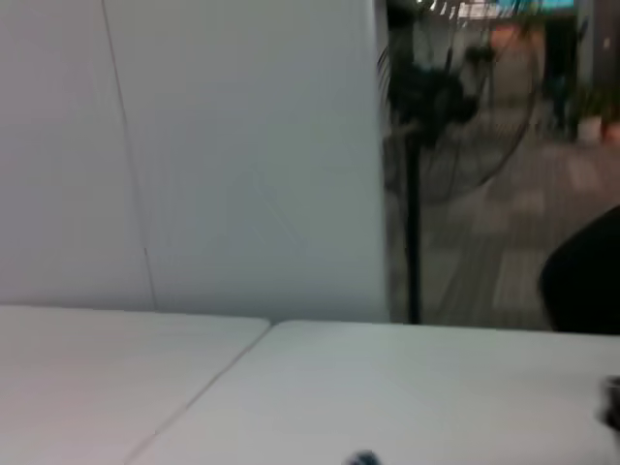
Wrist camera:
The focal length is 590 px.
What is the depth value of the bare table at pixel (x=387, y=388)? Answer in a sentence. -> The range from the camera to the bare table at pixel (x=387, y=388) is 24.0 inches.
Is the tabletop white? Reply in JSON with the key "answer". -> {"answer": "yes"}
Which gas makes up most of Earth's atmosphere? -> Nitrogen
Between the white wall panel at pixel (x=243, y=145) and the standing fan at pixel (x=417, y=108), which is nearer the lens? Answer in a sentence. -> In the depth comparison of the standing fan at pixel (x=417, y=108) and the white wall panel at pixel (x=243, y=145), the closer one is the white wall panel.
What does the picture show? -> A blurry view across white tabletops toward pale panels, with a standing fan on a tiled floor beyond them.
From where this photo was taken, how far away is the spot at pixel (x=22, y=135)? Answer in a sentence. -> The camera sees the spot at pixel (x=22, y=135) at a depth of 35.9 inches.
